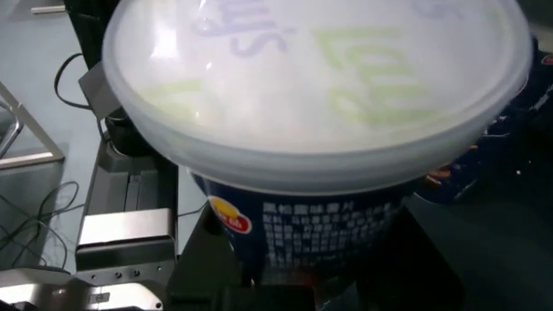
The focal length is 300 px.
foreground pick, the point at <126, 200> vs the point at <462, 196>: the point at <462, 196>
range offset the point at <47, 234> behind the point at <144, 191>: 30.3 in
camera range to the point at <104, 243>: 16.9 in
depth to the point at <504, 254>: 12.2 in
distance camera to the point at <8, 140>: 62.1 in
